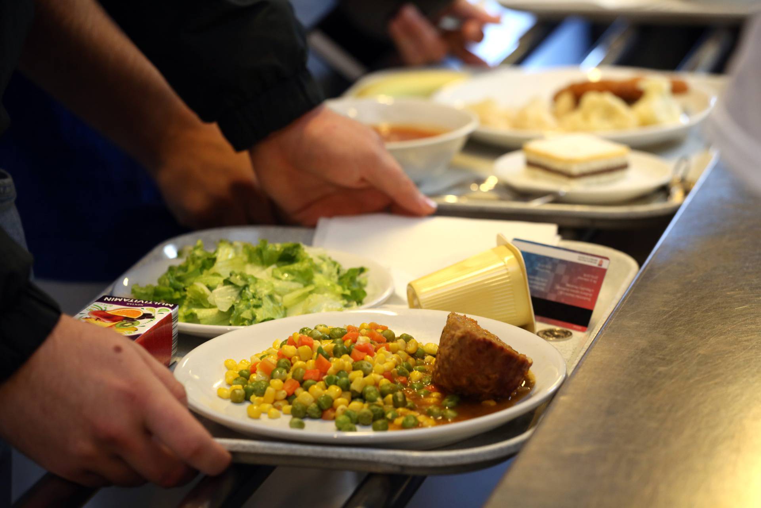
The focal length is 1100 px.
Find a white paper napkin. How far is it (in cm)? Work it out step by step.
Pixel: (421, 241)
Endpoints: (314, 244), (558, 237)
Apparent span = sqrt((558 - 314)^2 + (244 - 237)^2) = 244 px
True span: about 21.4 cm
Distance = focal length * true span / apparent span = 1100 * 21.4 / 244 = 96.5 cm
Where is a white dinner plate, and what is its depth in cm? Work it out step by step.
Pixel: (320, 430)
Endpoints: (177, 378), (564, 376)
Apparent span = sqrt((564 - 177)^2 + (378 - 376)^2) = 387 px
True span: about 25.9 cm
Distance = focal length * true span / apparent span = 1100 * 25.9 / 387 = 73.6 cm
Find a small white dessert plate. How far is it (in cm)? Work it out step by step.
Pixel: (588, 193)
Endpoints: (495, 174), (667, 180)
Apparent span = sqrt((667 - 495)^2 + (180 - 174)^2) = 172 px
True span: about 16.8 cm
Distance = focal length * true span / apparent span = 1100 * 16.8 / 172 = 107.4 cm
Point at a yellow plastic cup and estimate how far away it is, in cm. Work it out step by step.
Pixel: (480, 288)
Endpoints: (407, 288), (527, 286)
Apparent span = sqrt((527 - 407)^2 + (288 - 286)^2) = 120 px
True span: about 9.0 cm
Distance = focal length * true span / apparent span = 1100 * 9.0 / 120 = 82.5 cm
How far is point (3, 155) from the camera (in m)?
1.27
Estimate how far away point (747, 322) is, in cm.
75.5
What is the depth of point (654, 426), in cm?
65.9
